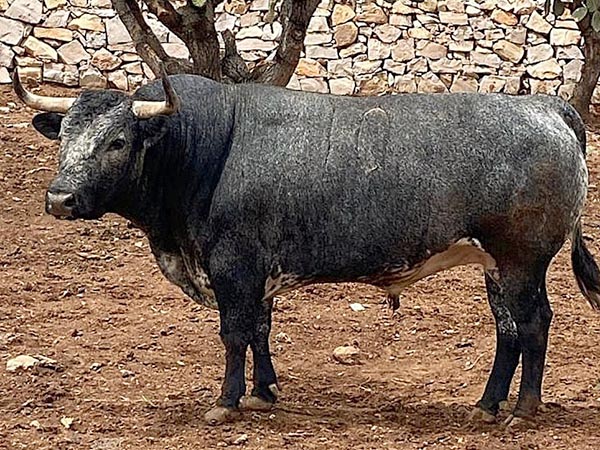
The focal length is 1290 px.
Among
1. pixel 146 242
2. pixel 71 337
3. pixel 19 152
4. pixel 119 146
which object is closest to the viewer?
pixel 119 146

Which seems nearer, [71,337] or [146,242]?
[71,337]

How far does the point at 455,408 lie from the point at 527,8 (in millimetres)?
8689

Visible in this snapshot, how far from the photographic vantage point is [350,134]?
6555mm

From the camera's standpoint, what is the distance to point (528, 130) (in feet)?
21.0

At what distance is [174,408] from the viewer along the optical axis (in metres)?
6.90

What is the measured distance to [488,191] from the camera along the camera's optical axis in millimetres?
6328

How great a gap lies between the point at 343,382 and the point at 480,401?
3.38 feet

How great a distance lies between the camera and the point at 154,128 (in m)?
6.34

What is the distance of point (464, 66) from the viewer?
14.9 metres

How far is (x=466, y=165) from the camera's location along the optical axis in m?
6.38

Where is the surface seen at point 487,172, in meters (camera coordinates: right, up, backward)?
(0.92, 0.26, -6.35)

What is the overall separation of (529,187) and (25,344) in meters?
3.39

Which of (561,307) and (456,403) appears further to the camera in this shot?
(561,307)

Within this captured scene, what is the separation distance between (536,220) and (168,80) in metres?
1.92

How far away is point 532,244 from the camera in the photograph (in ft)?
20.8

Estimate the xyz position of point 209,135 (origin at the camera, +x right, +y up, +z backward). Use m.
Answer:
(-0.46, 0.45, -6.54)

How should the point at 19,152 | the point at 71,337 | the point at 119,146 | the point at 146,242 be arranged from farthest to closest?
the point at 19,152, the point at 146,242, the point at 71,337, the point at 119,146

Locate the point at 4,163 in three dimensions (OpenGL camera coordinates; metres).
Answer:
(-2.76, 0.57, -12.04)

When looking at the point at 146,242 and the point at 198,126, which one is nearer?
the point at 198,126

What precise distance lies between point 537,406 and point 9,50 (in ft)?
31.5

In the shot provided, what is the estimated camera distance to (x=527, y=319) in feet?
21.2

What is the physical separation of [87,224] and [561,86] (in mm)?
6510
